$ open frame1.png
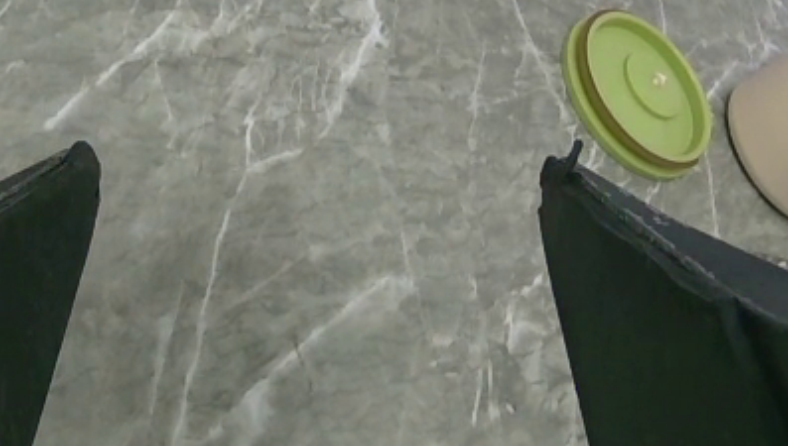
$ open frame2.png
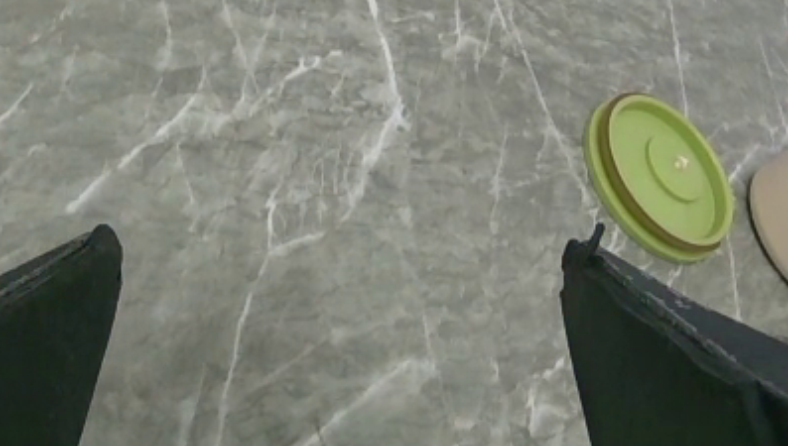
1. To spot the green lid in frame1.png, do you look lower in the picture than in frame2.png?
No.
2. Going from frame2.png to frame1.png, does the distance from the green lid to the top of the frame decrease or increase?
Decrease.
